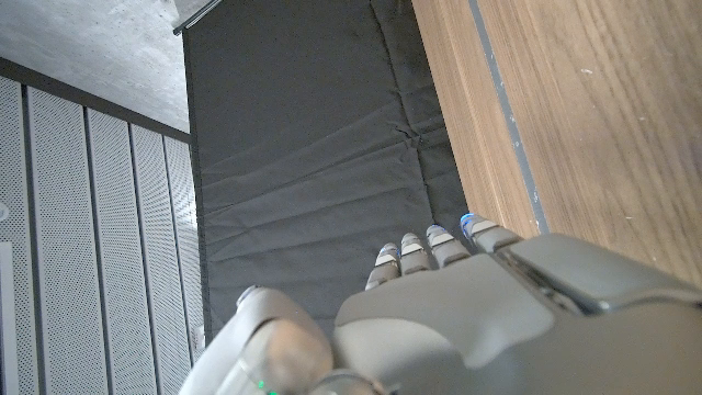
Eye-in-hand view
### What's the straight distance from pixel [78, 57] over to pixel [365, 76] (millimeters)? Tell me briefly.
Approximately 1216 mm.

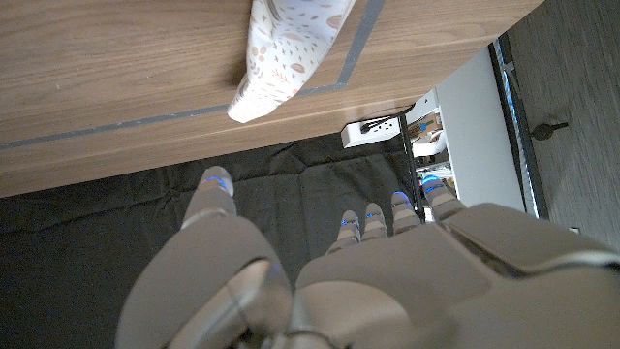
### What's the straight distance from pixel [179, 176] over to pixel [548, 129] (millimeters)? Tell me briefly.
Approximately 1901 mm.

